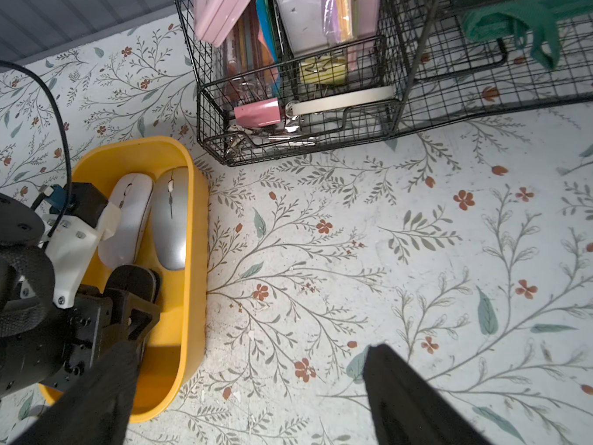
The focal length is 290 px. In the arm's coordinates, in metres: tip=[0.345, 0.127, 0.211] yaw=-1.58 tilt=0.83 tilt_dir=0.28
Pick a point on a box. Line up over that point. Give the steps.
Box: pixel (194, 297)
Going straight down, the gripper lands at: (317, 318)
Gap right in the image ≈ -0.108 m
Gap up in the image ≈ 0.016 m
Image right, in the arm's axes = (cos(yaw), sin(yaw)) = (cos(-1.58), sin(-1.58)) = (-0.009, -1.000)
Image up, in the arm's axes = (-sin(yaw), cos(yaw)) = (1.000, -0.009)
Move = gap right × image right + gap up × image up = -0.108 × (-0.009, -1.000) + 0.016 × (1.000, -0.009) = (0.017, 0.108) m
Target = tip + move = (0.345, 0.127) + (0.017, 0.108) = (0.362, 0.235) m
Length of the move = √(0.017² + 0.108²) = 0.109 m
Lined up to begin with (within 0.02 m)? 0.109 ≥ 0.02, so no
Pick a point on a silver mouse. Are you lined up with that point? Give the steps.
Silver mouse: pixel (170, 221)
Going straight down, the gripper lands at: (317, 318)
Gap right in the image ≈ -0.153 m
Gap up in the image ≈ 0.091 m
Image right, in the arm's axes = (cos(yaw), sin(yaw)) = (cos(-1.58), sin(-1.58)) = (-0.009, -1.000)
Image up, in the arm's axes = (-sin(yaw), cos(yaw)) = (1.000, -0.009)
Move = gap right × image right + gap up × image up = -0.153 × (-0.009, -1.000) + 0.091 × (1.000, -0.009) = (0.092, 0.152) m
Target = tip + move = (0.345, 0.127) + (0.092, 0.152) = (0.437, 0.279) m
Length of the move = √(0.092² + 0.152²) = 0.178 m
Lined up (within 0.02 m)? 0.178 ≥ 0.02, so no
